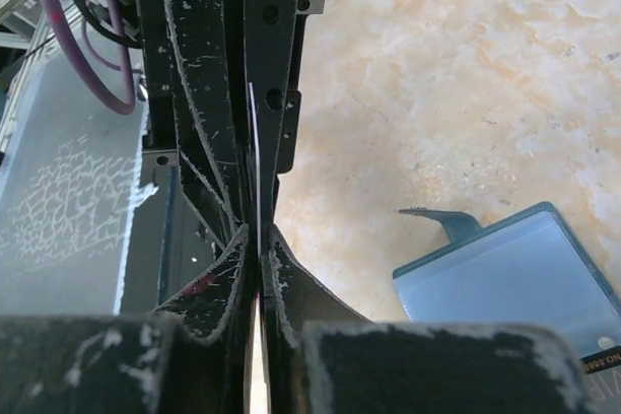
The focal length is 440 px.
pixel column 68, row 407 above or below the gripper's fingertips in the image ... Below
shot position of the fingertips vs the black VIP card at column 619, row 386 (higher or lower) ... Higher
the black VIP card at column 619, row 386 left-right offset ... Right 16 cm
